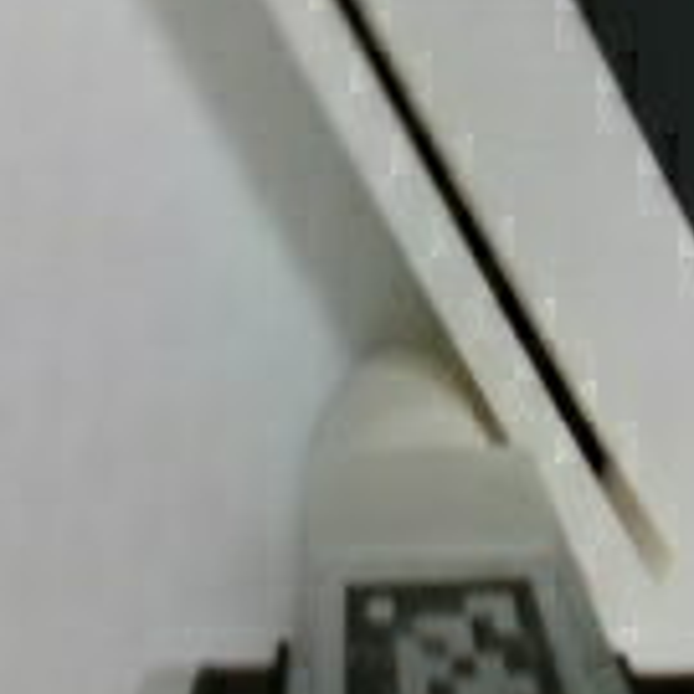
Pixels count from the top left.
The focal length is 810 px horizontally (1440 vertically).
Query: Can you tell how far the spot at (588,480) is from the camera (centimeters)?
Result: 11.5 cm
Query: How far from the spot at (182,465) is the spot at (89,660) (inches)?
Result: 1.0 in
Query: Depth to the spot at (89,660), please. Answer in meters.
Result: 0.141 m
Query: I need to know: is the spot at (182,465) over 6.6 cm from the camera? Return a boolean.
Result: true
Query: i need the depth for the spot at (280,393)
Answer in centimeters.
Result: 13.7 cm
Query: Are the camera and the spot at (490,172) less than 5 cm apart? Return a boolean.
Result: false
